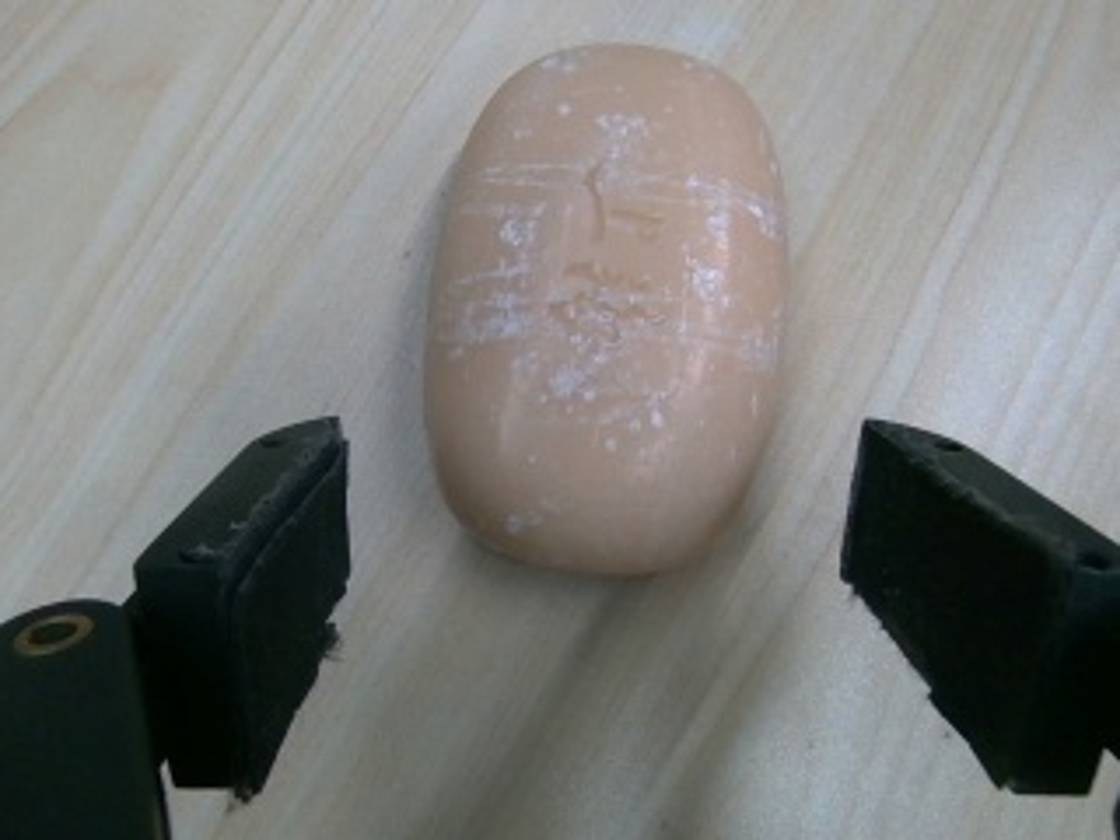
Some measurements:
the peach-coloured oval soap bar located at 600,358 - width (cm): 5.4
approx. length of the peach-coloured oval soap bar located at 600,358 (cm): 8.7
